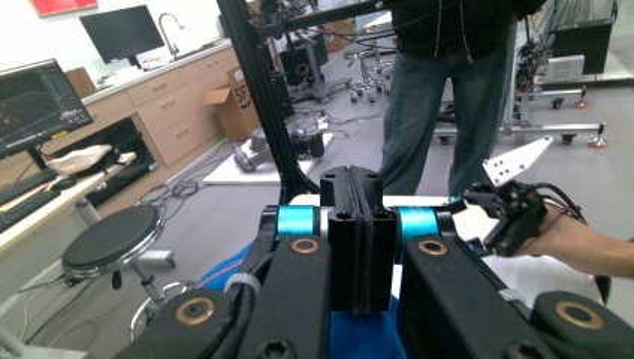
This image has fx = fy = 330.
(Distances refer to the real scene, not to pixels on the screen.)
- pixel <470, 148> → pixel <121, 267> length: 1.34 m
- Euclidean distance pixel <338, 142> to pixel <45, 307>: 2.07 m
- pixel <121, 267> depth estimate: 0.98 m
- pixel <530, 45> depth (from camera): 2.47 m
- pixel <607, 192> distance from viewpoint: 1.42 m
- lens-to-pixel <470, 148> distance: 1.34 m
